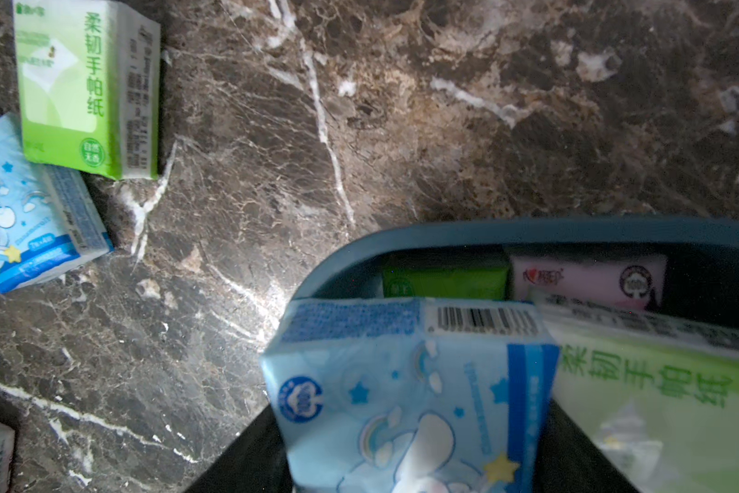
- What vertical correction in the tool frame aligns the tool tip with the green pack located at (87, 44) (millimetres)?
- 93 mm up.
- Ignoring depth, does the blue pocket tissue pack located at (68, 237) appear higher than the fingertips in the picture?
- Yep.
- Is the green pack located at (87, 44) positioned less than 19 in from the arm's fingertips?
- Yep.
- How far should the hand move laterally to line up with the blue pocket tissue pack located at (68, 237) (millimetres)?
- 178 mm to the left.
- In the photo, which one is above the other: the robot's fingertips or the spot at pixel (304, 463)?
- The robot's fingertips.
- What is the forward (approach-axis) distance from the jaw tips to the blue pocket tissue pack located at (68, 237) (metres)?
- 0.077 m.
